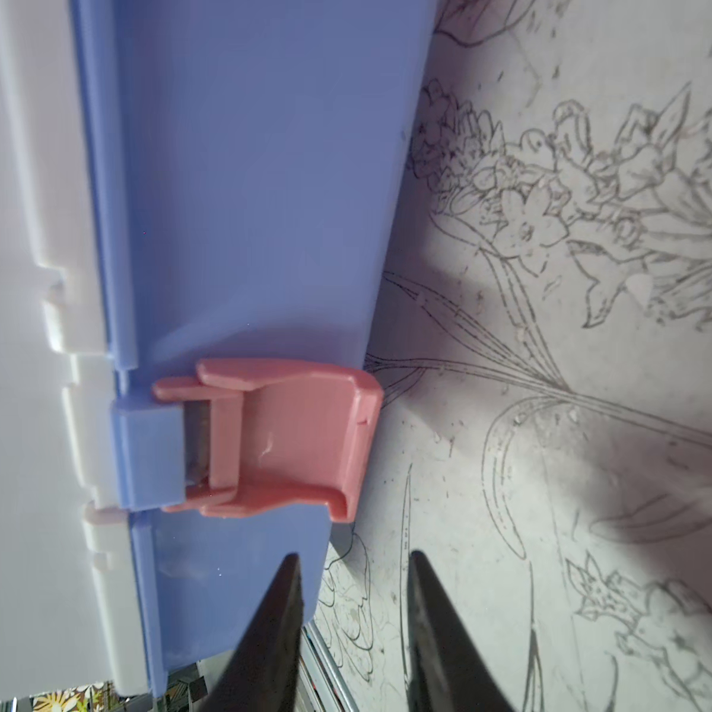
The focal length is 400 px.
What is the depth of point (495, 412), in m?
0.122
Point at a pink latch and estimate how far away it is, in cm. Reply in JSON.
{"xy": [292, 419], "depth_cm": 11.2}
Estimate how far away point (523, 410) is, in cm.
11.4
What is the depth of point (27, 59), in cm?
6.5
